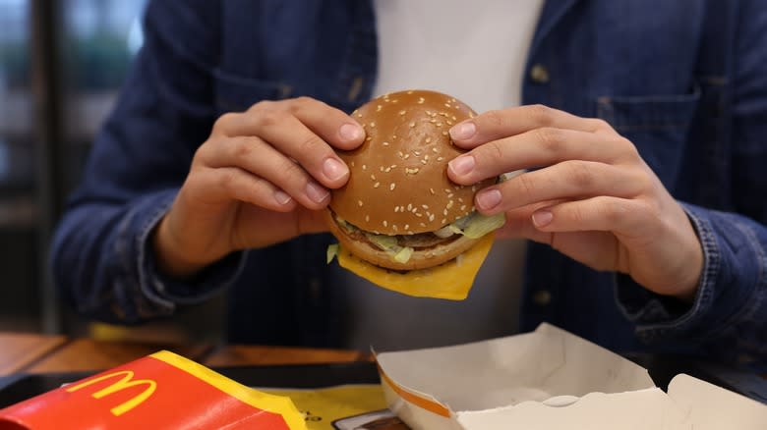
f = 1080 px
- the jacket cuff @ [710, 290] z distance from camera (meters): 0.675
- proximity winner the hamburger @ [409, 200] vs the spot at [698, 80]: hamburger @ [409, 200]
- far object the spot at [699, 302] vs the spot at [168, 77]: spot at [168, 77]
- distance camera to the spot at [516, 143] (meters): 0.602
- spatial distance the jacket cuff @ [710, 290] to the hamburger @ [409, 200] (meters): 0.205
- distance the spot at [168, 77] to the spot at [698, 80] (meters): 0.410
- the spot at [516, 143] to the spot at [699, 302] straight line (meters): 0.173
